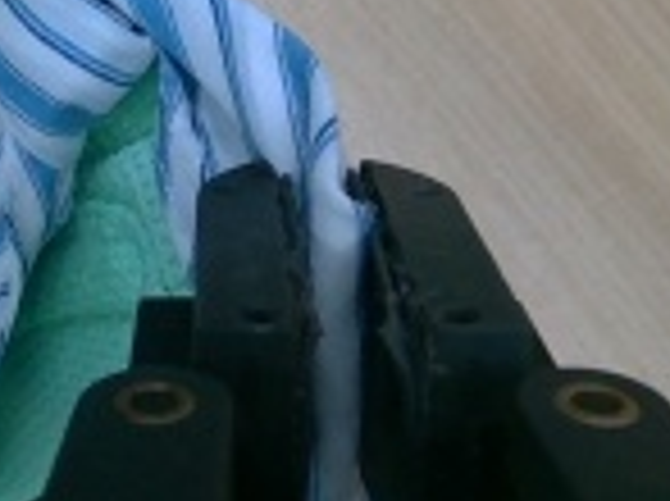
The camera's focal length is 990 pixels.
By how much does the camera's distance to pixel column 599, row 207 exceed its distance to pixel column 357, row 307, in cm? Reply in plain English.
8.7cm farther.
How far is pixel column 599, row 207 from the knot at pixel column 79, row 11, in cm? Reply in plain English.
About 10.9cm, straight-line.
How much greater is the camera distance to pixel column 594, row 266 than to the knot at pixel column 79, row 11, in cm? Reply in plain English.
Looks like 8.0cm.
